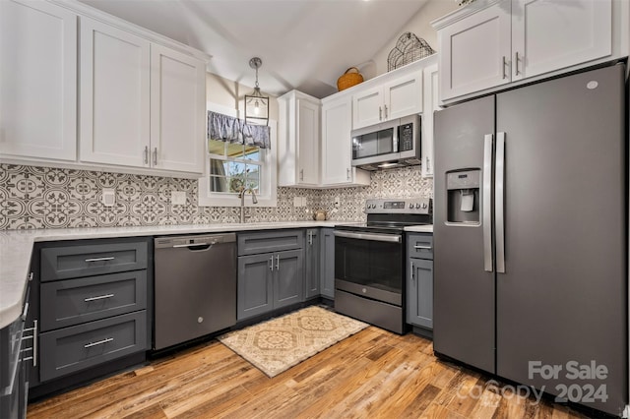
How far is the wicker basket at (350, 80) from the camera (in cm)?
352.5
